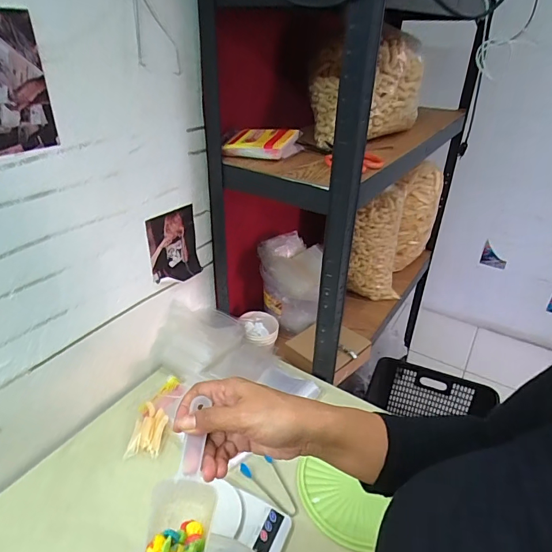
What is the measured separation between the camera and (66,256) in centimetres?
60.7

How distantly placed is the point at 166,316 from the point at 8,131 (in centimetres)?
44.7

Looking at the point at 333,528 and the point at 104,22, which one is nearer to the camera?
the point at 104,22

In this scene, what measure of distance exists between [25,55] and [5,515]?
2.093 feet

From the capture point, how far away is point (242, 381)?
1.188 feet

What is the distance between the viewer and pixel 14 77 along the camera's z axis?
1.545ft

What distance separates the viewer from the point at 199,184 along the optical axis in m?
0.781

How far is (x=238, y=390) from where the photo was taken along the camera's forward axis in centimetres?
35.6

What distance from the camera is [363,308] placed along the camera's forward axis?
118.2 centimetres

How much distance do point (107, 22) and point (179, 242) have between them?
377 millimetres

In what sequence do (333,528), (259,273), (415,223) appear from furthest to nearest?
(415,223) > (259,273) > (333,528)

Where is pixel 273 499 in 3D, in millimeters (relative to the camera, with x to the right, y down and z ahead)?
(-3, 358, 635)

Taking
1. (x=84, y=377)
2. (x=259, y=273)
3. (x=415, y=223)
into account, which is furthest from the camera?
(x=415, y=223)

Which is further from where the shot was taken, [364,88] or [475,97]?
[475,97]

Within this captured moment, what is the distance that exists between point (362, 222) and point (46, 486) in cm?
89.5

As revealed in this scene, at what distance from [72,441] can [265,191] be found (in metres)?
0.562

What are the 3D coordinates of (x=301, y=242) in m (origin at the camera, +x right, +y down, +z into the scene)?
(0.067, -0.087, 1.042)

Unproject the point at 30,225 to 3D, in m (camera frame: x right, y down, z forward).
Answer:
(-0.339, -0.070, 0.548)

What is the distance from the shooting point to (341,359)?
950mm

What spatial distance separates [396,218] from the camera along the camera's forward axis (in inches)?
43.54

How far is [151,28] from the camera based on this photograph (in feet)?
1.796

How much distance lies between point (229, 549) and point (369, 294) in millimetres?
892

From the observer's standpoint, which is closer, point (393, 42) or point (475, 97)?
point (393, 42)
